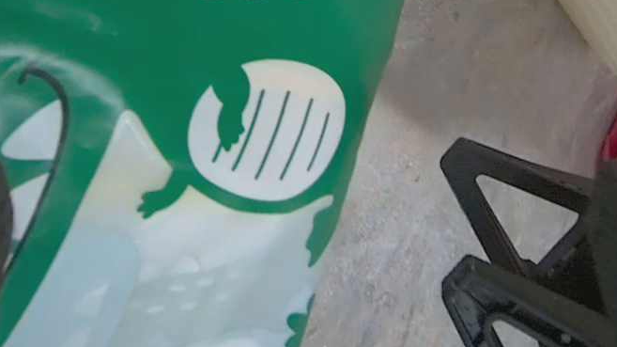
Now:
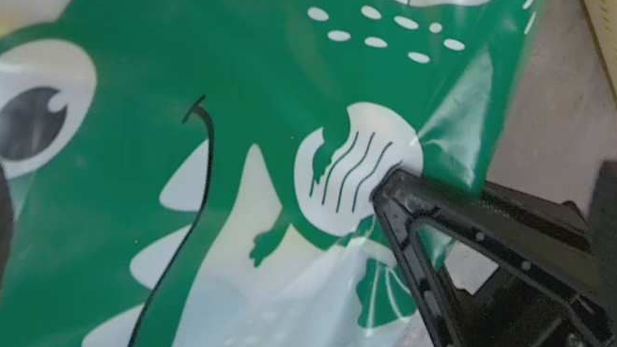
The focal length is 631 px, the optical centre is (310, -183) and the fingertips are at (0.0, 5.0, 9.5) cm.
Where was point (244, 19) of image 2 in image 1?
out of view
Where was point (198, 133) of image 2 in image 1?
[43, 93]
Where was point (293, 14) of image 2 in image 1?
out of view
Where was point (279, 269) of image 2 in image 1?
[181, 224]
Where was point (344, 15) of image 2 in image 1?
out of view
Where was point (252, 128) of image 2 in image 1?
[117, 90]
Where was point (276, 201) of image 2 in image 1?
[163, 161]
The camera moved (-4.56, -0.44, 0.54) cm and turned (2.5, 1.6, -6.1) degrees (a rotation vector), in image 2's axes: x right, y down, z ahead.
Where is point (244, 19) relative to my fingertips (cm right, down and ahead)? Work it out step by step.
Same point in image 1: out of view, so can't triangulate
Depth ≈ 16.2 cm
Right of the camera ≈ -1.7 cm
Down from the camera ≈ 4.8 cm
From the fingertips = (right, down, depth) − fingertips = (-1.7, 4.8, 16.2) − (0.0, 5.0, 9.5) = (-1.7, -0.2, 6.7) cm
If I closed now, would that point be between the fingertips? no
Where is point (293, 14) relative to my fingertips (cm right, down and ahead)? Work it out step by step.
Same point in image 1: out of view, so can't triangulate
Depth ≈ 17.1 cm
Right of the camera ≈ -0.5 cm
Down from the camera ≈ 5.0 cm
From the fingertips = (right, down, depth) − fingertips = (-0.5, 5.0, 17.1) − (0.0, 5.0, 9.5) = (-0.5, 0.0, 7.6) cm
If I closed now, would that point be between the fingertips? no
